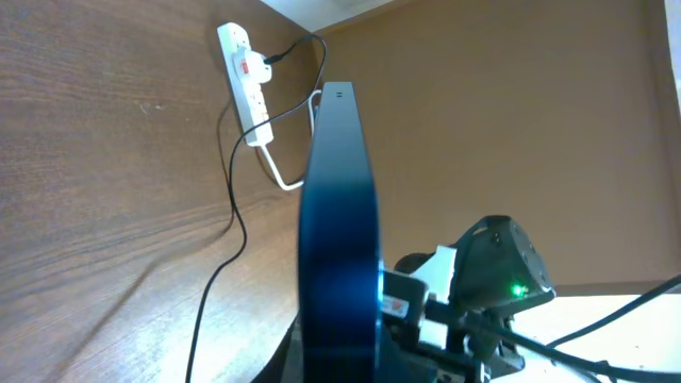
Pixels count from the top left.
| 3D dist the phone seen at (341,202) to point (611,40) | 935mm |
| distance point (69,101) to the socket seen at (245,79) | 273mm |
| viewer distance to point (540,192) | 817mm |
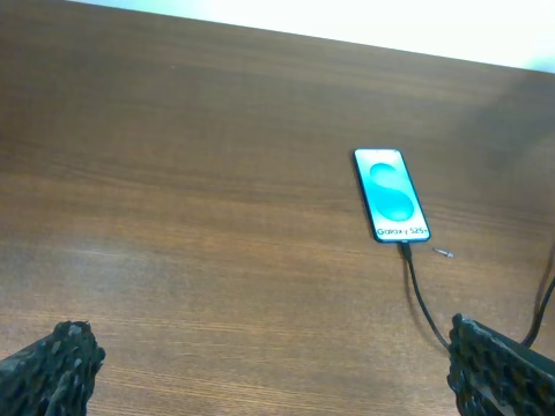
| 3D dist the phone seen at (390,195) to point (61,111) | 484mm |
| distance point (171,329) to point (273,59) | 497mm |
| viewer distance to point (473,378) | 86mm |
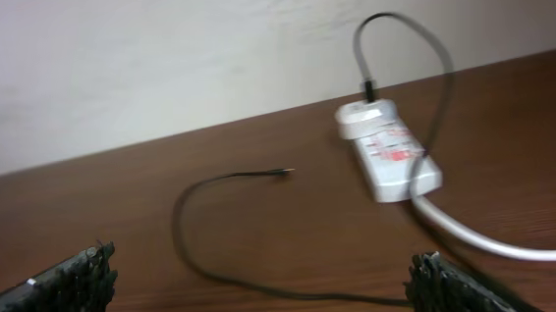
| 3D dist the pale wall seen at (149,52) to point (412,149) | 465mm |
| distance point (551,202) to point (288,271) | 245mm |
| viewer distance to the pale wall seen at (149,52) | 560mm |
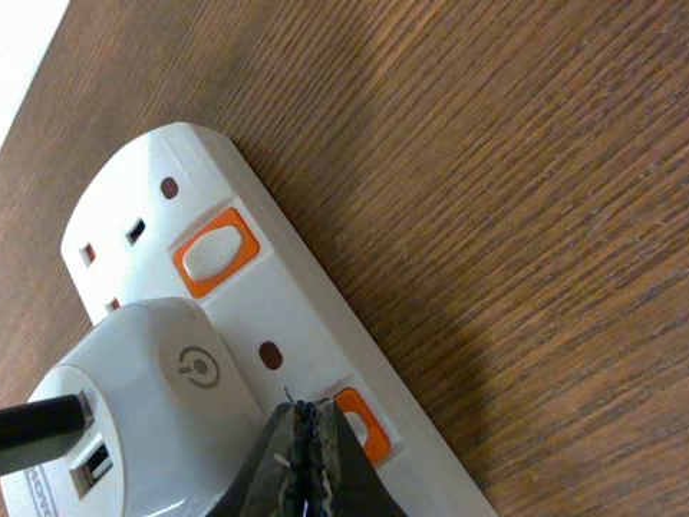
| 3D dist the socket seen at (296,310) to point (112,283) | 64mm |
| distance point (170,173) to point (83,389) | 63mm |
| viewer distance to point (83,389) | 84mm |
